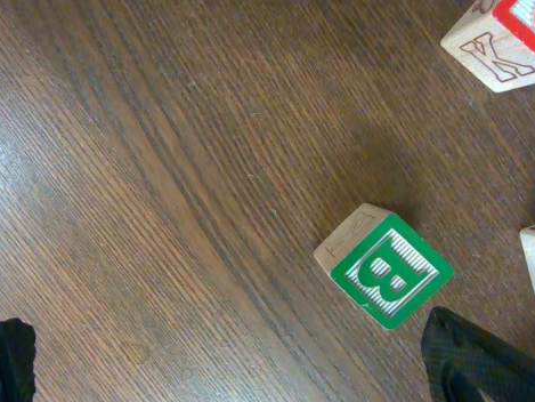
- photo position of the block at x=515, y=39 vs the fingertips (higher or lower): higher
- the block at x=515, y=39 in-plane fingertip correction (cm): 9.4 to the right / 6.9 up
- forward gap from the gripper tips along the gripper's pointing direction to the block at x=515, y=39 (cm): 5.6
